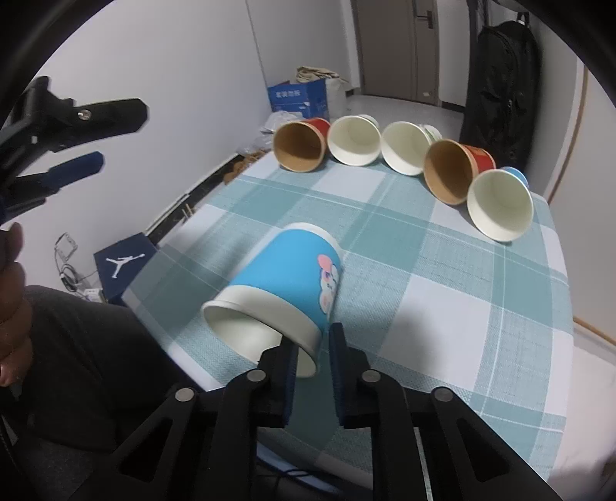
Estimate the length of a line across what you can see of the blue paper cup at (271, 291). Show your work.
Actual size ≈ 5.5 cm
Endpoints: (231, 280), (331, 308)
Size in pixels = √((331 − 231)² + (308 − 280)²) = 104 px
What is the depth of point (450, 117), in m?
1.537
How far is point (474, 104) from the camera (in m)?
0.350
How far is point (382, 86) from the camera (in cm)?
189.5
